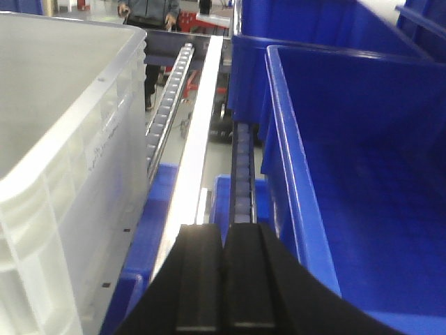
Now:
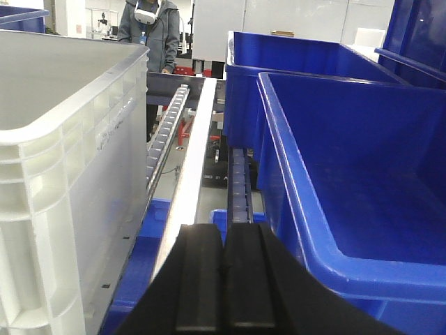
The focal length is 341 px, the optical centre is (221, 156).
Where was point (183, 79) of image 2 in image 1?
[187, 37]
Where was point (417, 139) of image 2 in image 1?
[430, 120]
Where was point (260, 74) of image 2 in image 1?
[268, 48]
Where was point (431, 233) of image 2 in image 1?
[434, 224]
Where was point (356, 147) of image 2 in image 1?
[365, 126]
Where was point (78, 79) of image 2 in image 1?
[70, 63]
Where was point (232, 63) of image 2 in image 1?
[239, 33]
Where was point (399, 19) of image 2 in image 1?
out of view
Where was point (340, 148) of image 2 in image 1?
[349, 127]
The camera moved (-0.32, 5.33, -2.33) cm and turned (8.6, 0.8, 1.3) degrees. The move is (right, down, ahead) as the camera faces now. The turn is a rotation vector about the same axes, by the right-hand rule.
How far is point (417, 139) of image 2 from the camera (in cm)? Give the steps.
In image 1: (430, 120)
Lens distortion: small
Corrected for the turn = (430, 120) rotated by (-8.6, -0.8, -1.3) degrees = (422, 167)
Parallax in y = 167 − 139 = 28 px
Pixels from centre = 167 − 156 = 11 px
Depth = (focal length × move down − pixels from centre × move ahead) / parallax = (341 × 5.33 − 11 × (-2.33)) / 28 = (1817.53 − (-25.63)) / 28 = 1843.16 / 28 = 65.8 cm
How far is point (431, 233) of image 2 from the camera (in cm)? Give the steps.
In image 1: (434, 224)
Lens distortion: small
Corrected for the turn = (434, 224) rotated by (-8.6, -0.8, -1.3) degrees = (438, 273)
Parallax in y = 273 − 233 = 40 px
Pixels from centre = 273 − 156 = 117 px
Depth = (focal length × move down − pixels from centre × move ahead) / parallax = (341 × 5.33 − 117 × (-2.33)) / 40 = (1817.53 − (-272.61)) / 40 = 2090.14 / 40 = 52.3 cm
